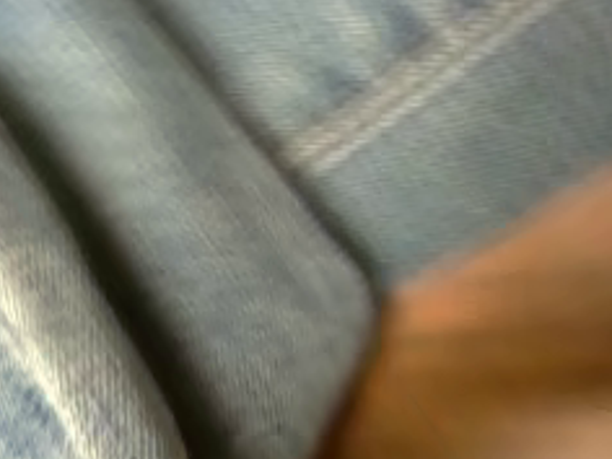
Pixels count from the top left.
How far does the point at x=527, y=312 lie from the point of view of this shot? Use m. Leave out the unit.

0.107

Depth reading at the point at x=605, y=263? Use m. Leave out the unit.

0.100

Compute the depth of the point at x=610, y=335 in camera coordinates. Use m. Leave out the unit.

0.106

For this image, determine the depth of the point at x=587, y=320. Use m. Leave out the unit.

0.106

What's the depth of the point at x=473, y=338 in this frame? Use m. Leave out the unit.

0.110

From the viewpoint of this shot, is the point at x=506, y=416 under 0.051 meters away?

no

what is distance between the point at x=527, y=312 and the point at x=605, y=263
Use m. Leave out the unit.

0.011

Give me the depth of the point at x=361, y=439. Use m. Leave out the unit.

0.119

